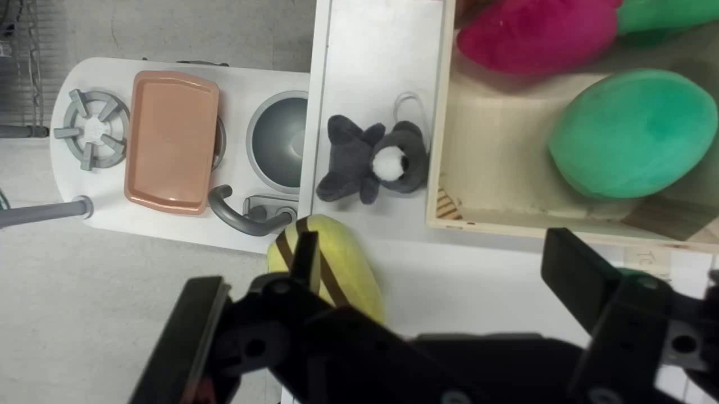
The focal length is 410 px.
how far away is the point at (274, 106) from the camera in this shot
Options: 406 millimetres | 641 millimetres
641 millimetres
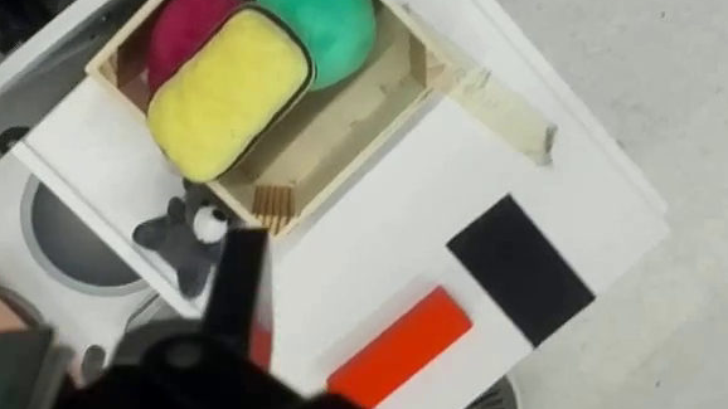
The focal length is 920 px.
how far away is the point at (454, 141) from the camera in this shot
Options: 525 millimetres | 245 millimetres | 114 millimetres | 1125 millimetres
525 millimetres
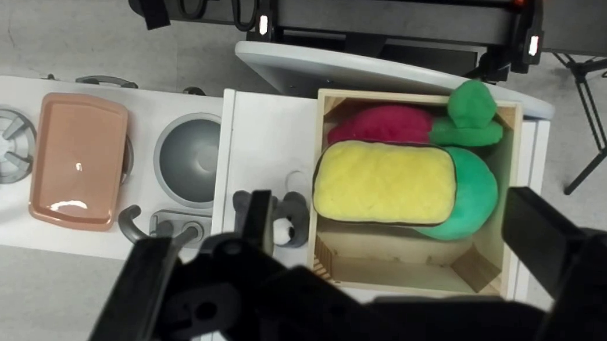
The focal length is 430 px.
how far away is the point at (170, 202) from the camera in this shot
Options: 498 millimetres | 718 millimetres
718 millimetres
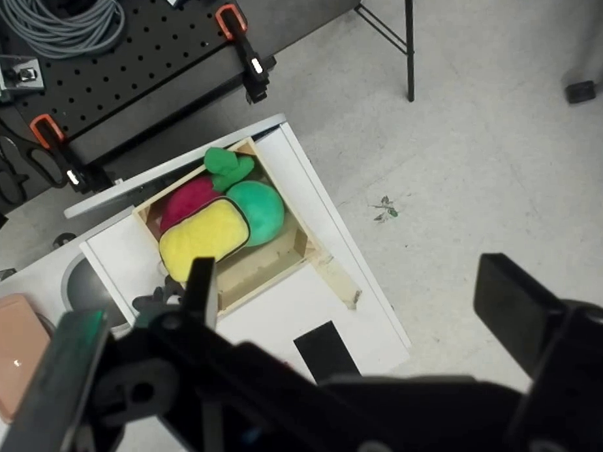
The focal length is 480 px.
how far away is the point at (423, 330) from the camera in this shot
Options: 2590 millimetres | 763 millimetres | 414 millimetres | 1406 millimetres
1406 millimetres
